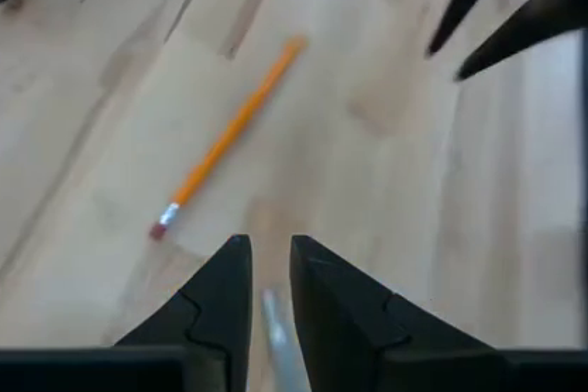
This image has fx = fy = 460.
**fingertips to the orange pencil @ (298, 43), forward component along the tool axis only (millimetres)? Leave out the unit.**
291

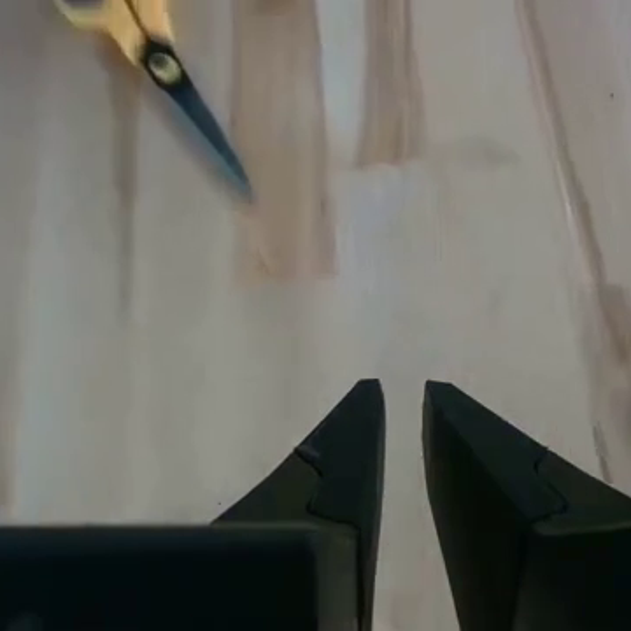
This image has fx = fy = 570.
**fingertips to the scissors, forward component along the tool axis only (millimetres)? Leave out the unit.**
201

